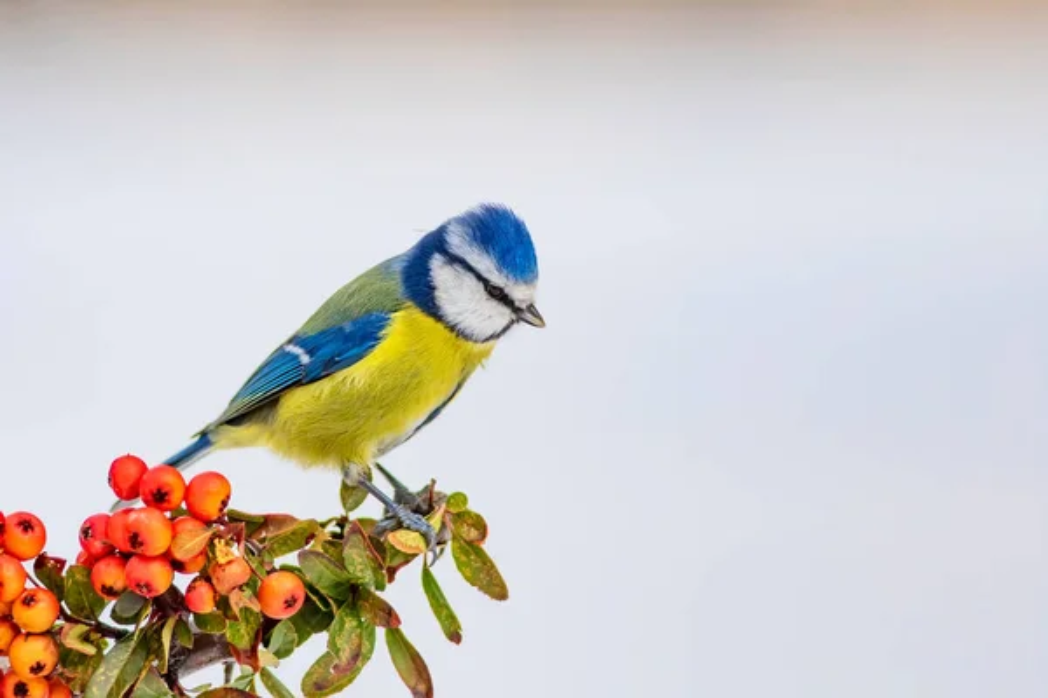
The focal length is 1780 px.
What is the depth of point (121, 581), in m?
0.36
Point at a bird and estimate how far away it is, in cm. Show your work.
Position in the image: (385, 353)
Opposite edges: (179, 468), (528, 238)
Size in the image = sqrt((528 - 179)^2 + (468 - 238)^2) = 418 px
True size: about 11.5 cm
Depth = focal length * true size / size in the image = 1780 * 11.5 / 418 = 49.0 cm
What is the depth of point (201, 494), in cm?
35.9
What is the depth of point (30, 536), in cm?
35.9
